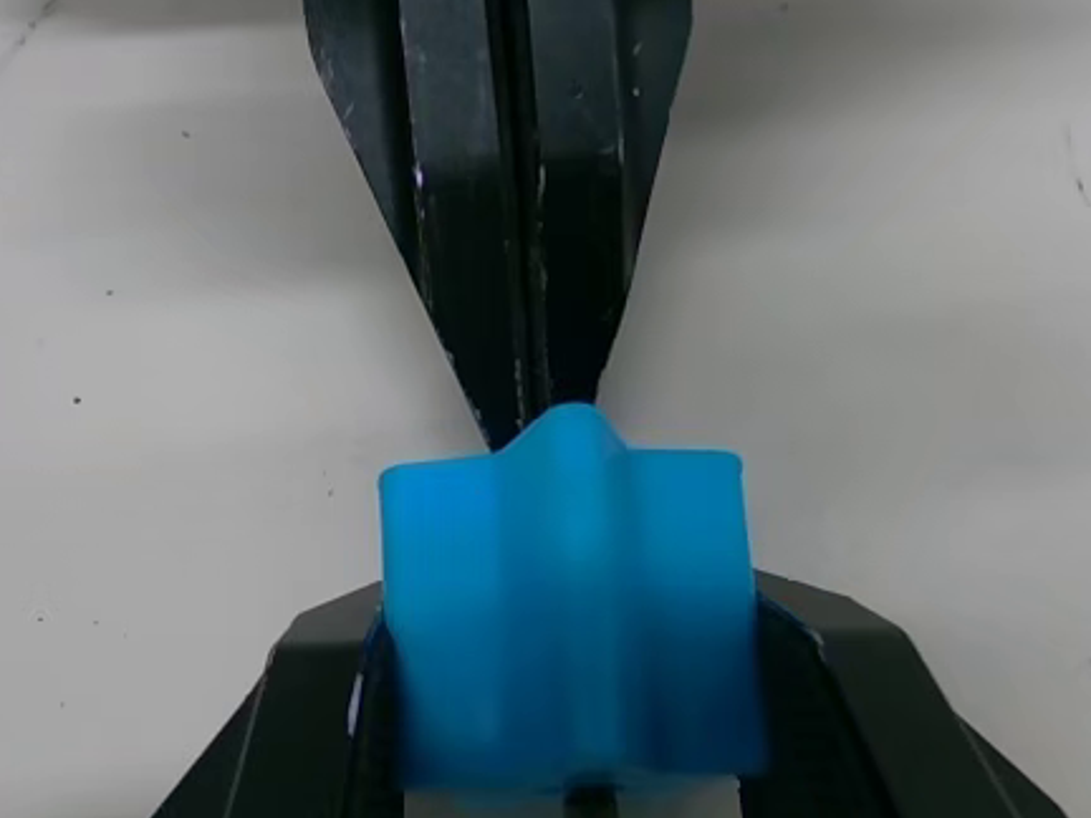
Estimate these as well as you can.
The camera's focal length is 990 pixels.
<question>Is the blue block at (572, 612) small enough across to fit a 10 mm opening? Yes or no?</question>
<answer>no</answer>
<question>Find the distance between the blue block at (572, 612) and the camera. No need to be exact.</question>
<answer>about 8 cm</answer>
